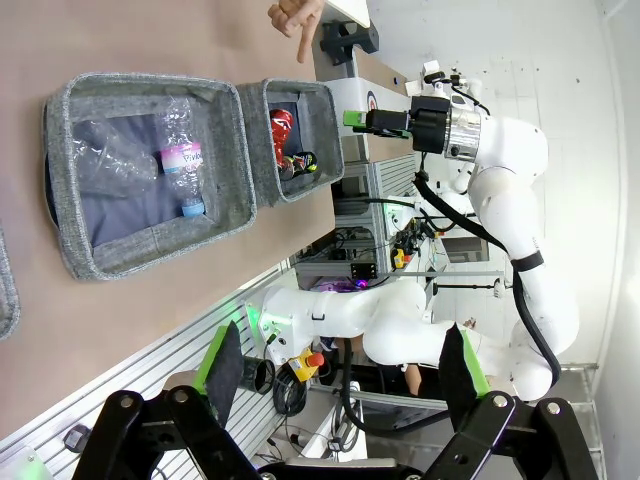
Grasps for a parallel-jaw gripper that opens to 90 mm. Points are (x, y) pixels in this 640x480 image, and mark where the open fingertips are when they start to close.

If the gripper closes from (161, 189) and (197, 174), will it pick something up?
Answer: Yes

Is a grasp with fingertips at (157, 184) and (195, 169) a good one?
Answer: Yes

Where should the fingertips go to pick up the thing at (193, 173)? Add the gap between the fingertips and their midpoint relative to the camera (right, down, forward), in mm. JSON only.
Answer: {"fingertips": [[154, 178], [174, 125]], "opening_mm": 86, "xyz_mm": [-219, -132, 454]}

